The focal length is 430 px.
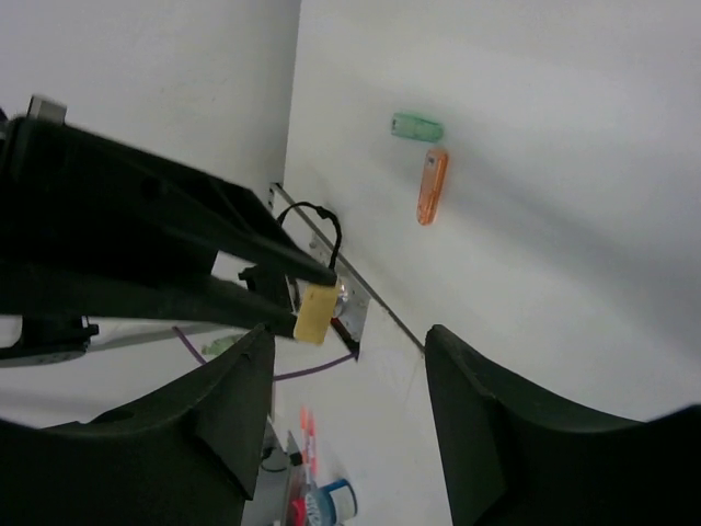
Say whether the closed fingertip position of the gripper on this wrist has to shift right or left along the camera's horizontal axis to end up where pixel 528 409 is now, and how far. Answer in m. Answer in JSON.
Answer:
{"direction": "right", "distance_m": 0.032}

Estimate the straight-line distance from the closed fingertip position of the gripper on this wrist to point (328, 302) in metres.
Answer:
0.033

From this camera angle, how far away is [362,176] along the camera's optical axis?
0.615 meters

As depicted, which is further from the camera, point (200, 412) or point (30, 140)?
point (30, 140)

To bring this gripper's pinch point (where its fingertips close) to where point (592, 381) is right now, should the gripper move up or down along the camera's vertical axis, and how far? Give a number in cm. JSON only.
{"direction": "down", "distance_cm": 7.0}

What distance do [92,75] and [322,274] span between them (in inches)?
29.47

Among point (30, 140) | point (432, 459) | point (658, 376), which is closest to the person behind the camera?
point (30, 140)

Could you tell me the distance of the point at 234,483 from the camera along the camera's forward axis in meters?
0.096

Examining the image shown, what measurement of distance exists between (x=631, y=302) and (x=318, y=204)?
0.533 m

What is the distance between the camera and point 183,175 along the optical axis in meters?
0.202

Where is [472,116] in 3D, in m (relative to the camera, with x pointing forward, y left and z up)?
(0.423, -0.112, 0.149)

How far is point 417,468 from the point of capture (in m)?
0.568

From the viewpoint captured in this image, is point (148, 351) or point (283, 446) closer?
point (148, 351)

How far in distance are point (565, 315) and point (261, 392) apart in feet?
1.023

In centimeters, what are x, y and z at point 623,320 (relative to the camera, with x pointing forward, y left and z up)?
(31.9, -19.8, -3.9)

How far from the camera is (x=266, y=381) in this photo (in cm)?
13.1

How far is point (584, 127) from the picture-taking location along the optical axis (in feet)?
1.072

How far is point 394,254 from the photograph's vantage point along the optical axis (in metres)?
0.568

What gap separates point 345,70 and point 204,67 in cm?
31.5

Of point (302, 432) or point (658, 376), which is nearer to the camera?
point (658, 376)

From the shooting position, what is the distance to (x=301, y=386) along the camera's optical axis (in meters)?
0.910

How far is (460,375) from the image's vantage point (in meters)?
0.100

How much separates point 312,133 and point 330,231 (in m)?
0.174

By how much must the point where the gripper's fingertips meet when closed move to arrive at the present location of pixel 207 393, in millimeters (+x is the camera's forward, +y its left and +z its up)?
(-64, 27, -3)

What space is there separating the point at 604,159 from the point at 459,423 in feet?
0.959

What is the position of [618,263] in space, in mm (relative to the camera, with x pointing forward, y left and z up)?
(317, -193, 4)

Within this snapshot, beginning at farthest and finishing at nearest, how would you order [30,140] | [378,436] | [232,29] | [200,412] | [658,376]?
[232,29] → [378,436] → [658,376] → [30,140] → [200,412]
